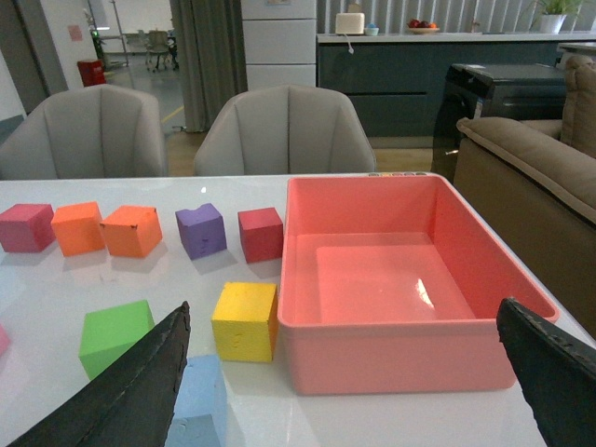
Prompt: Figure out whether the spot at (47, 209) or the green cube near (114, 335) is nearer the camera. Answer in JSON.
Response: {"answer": "green cube near (114, 335)"}

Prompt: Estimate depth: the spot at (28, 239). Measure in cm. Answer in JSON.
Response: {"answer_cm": 59.3}

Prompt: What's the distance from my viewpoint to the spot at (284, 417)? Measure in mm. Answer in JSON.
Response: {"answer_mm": 357}

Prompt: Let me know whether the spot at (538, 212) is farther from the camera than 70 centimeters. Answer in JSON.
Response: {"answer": true}

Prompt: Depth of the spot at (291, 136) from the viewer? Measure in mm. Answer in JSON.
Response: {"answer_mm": 1075}

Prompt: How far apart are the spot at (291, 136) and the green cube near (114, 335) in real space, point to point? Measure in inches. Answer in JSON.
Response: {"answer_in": 32.3}

